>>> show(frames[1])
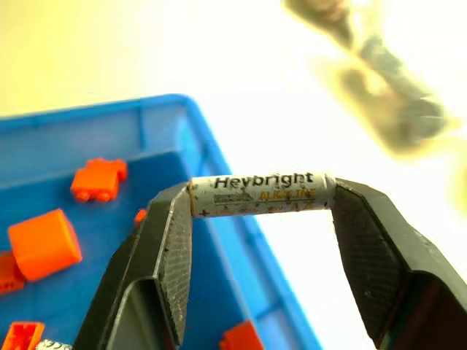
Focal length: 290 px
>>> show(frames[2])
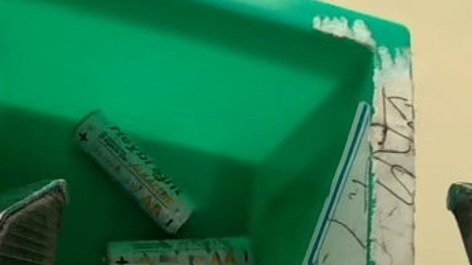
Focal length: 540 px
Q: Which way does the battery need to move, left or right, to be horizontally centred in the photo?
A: Right.
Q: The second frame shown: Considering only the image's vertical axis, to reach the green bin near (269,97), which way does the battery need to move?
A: Up.
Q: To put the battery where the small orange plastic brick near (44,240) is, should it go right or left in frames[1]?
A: Left.
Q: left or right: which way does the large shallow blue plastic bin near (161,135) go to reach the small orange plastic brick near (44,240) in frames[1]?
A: Left.
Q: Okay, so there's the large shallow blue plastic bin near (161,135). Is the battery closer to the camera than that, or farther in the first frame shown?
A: Closer.
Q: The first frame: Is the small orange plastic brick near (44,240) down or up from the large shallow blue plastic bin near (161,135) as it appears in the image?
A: Down.
